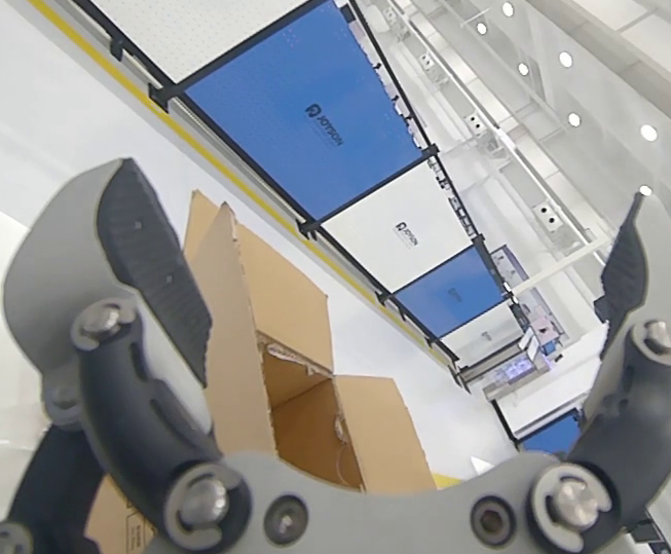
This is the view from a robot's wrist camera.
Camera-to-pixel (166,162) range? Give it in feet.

7.7 feet.

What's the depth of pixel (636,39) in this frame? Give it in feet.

23.9 feet.

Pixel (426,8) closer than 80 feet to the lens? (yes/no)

Yes.

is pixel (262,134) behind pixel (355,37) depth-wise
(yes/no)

Yes.

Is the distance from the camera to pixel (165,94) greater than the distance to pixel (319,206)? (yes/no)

No.

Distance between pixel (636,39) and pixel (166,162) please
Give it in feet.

27.8 feet.

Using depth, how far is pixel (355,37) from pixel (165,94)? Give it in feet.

3.5 feet.

